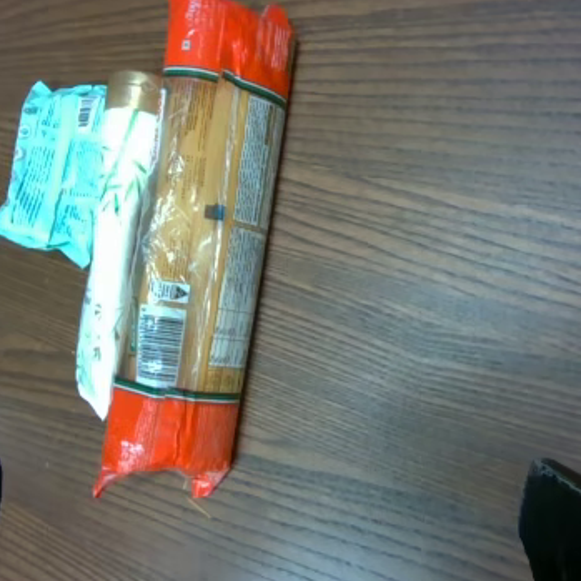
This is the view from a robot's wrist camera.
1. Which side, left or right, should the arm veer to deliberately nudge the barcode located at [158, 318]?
left
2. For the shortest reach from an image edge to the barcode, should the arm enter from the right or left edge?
left
